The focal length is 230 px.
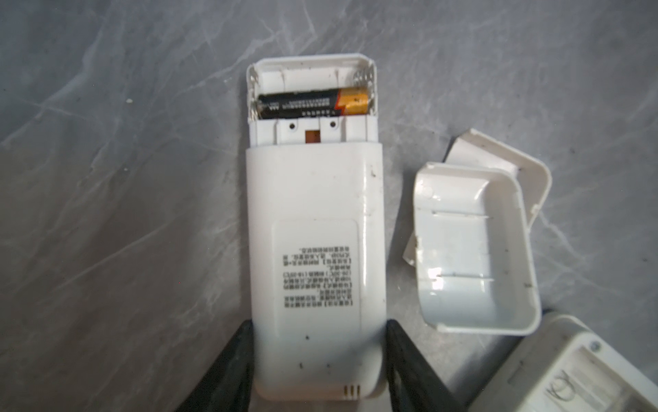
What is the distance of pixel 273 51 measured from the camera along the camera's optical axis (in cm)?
10.4

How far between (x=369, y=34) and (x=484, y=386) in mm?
154

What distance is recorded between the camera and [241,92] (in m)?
0.105

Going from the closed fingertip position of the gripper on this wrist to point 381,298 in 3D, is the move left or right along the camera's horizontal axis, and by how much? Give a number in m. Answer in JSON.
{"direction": "right", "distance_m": 0.024}

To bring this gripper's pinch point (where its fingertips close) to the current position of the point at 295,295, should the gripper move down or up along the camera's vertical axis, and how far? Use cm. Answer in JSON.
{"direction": "up", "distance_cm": 1.8}

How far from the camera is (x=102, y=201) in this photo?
0.109m

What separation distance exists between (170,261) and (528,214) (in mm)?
155

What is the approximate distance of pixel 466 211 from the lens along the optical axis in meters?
0.097

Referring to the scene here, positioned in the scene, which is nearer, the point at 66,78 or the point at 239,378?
the point at 239,378

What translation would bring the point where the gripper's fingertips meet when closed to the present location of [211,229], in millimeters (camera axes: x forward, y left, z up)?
(12, 49, 39)

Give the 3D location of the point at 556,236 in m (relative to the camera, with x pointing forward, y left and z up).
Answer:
(0.099, -0.102, -0.014)

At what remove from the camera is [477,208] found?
0.320 feet

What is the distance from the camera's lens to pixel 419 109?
101 mm

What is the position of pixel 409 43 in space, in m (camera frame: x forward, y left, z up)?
(0.101, -0.039, 0.065)

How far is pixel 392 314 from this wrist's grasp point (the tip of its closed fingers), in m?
0.034

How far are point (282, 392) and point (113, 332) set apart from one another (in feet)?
0.283

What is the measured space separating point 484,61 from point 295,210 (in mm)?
101

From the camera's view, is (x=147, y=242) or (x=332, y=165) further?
(x=147, y=242)

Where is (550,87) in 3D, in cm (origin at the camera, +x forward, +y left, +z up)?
(9.8, -9.9, 4.6)

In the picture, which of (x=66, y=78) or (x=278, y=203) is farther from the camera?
(x=66, y=78)

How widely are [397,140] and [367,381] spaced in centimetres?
9.1

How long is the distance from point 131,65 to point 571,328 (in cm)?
21.5

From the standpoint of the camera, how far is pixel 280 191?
8.7cm

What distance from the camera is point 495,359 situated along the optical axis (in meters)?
0.101

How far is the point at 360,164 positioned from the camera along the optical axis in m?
0.086
